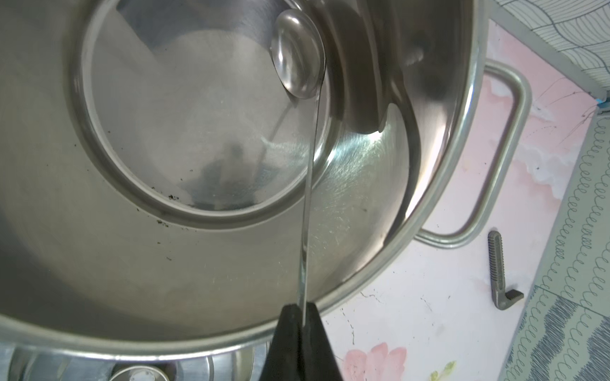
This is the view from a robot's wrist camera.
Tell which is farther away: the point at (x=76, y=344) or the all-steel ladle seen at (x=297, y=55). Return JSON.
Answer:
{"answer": "all-steel ladle seen at (x=297, y=55)"}
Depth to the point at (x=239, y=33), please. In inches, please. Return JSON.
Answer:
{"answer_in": 9.3}
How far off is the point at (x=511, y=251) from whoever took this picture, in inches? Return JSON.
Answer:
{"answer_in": 15.7}
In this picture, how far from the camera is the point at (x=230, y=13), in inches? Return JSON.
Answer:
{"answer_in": 9.0}
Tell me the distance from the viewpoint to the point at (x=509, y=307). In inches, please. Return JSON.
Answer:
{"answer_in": 16.3}
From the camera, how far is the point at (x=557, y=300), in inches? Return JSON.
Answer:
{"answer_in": 17.8}
